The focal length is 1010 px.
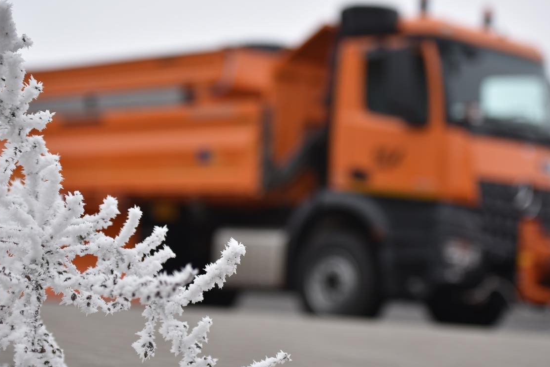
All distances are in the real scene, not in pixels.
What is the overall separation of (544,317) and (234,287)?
147 inches

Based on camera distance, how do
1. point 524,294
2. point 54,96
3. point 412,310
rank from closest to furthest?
point 524,294, point 54,96, point 412,310

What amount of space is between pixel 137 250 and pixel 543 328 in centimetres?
1079

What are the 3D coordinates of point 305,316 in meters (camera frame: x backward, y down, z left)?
(-11.03, 1.46, -0.33)

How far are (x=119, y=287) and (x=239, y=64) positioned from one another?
32.7 ft

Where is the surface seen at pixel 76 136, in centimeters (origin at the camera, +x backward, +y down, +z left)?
(-1362, -63, 266)

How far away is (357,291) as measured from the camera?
10574mm

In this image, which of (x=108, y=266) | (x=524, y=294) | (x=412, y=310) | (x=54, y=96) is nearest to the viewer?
(x=108, y=266)

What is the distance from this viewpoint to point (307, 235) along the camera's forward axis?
11308mm

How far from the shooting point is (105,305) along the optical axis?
7.58ft

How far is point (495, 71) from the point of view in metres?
10.9

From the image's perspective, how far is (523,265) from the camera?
33.7 feet

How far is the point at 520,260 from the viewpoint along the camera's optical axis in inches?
408

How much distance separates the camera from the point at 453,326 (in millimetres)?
11748

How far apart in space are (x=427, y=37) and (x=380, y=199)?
1762 mm

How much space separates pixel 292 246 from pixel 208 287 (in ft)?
29.7

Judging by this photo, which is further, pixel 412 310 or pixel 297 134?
pixel 412 310

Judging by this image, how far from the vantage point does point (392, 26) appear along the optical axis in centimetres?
1068

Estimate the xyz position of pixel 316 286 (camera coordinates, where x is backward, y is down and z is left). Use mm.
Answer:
(-10985, 1118, -455)

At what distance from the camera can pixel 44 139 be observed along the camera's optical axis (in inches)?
96.4

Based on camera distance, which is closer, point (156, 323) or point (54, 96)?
point (156, 323)

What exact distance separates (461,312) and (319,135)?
8.84 ft

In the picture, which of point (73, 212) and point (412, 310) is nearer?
point (73, 212)
